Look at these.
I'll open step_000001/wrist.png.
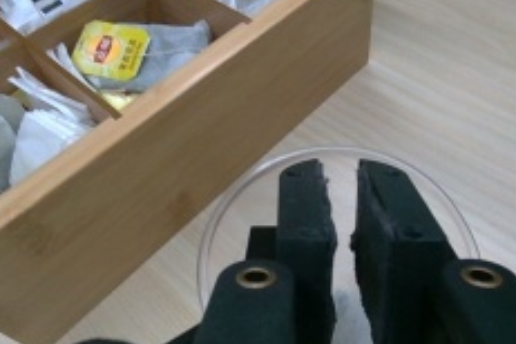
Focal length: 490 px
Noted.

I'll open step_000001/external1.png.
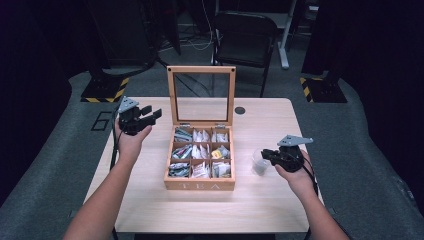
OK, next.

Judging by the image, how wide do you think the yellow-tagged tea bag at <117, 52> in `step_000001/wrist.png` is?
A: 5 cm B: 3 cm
B
